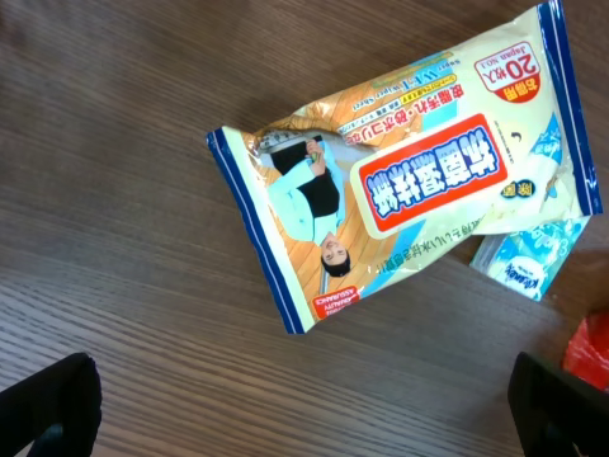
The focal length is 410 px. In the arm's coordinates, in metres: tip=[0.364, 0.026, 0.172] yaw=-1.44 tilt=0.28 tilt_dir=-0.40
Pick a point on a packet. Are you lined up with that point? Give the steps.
Packet: pixel (371, 178)
Going straight down, the gripper lands at: (266, 233)
Gap right in the image: about 0.063 m
Gap up in the image: about 0.031 m
Image right, in the arm's axes = (cos(yaw), sin(yaw)) = (cos(-1.44), sin(-1.44)) = (0.130, -0.991)
Image up, in the arm's axes = (-sin(yaw), cos(yaw)) = (0.991, 0.130)
Move = gap right * image right + gap up * image up = 0.063 * (0.130, -0.991) + 0.031 * (0.991, 0.130) = (0.039, -0.058) m
New position = tip + move = (0.364, 0.026) + (0.039, -0.058) = (0.403, -0.032) m
Length of the move = sqrt(0.039^2 + (-0.058)^2) = 0.070 m
Lined up (within 0.02 m)? 0.070 >= 0.02, so no
